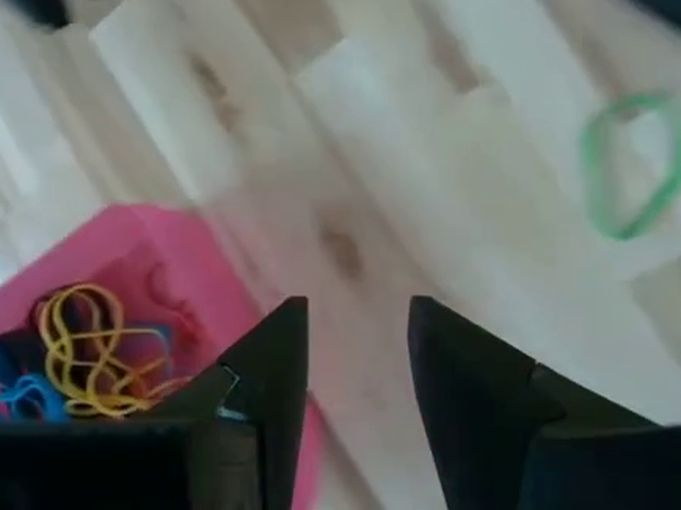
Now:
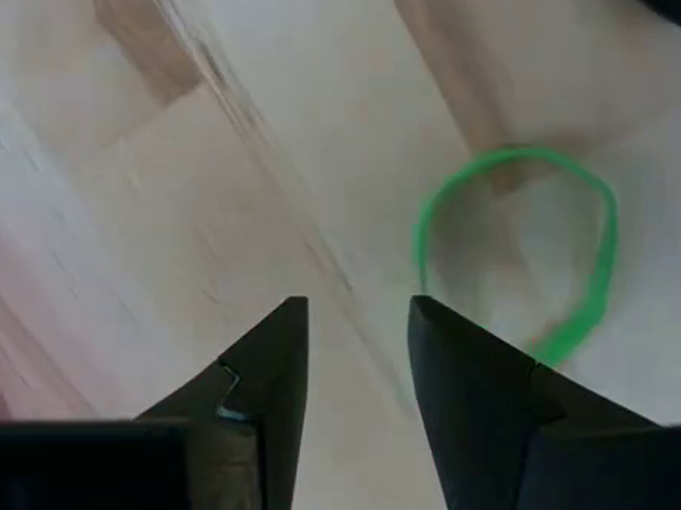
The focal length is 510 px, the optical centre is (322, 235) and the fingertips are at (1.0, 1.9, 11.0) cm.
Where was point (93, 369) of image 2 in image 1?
[418, 237]
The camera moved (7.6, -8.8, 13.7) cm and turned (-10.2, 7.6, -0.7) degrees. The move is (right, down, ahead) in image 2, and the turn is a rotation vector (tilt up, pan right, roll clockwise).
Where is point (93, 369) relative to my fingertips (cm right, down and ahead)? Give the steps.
Same point in image 1: (418, 237)
Lens distortion: small
Without the rotation = (418, 237) rotated by (10.2, -7.6, 0.7) degrees = (351, 147)
Parallax in x = 351 - 93 = 258 px
Pixels from centre = 351 - 322 = 29 px
Depth = (focal length · move right - pixels from centre · move ahead) / parallax = (510 · 7.6 - 29 · 13.7) / 258 = (3876 - 397.3) / 258 = 3478.7 / 258 = 13.5 cm
Right of the camera = (x - centre x) · depth / focal length = (93 - 322) · 13.5 / 510 = -6.1 cm
Down from the camera = (y - centre y) · depth / focal length = (369 - 235) · 13.5 / 510 = 3.5 cm
From the fingertips = (right, down, depth) - fingertips = (-6.1, 3.5, 13.5) - (1.0, 1.9, 11.0) = (-7.1, 1.6, 2.5) cm
Would the fingertips close on that exact spot? no
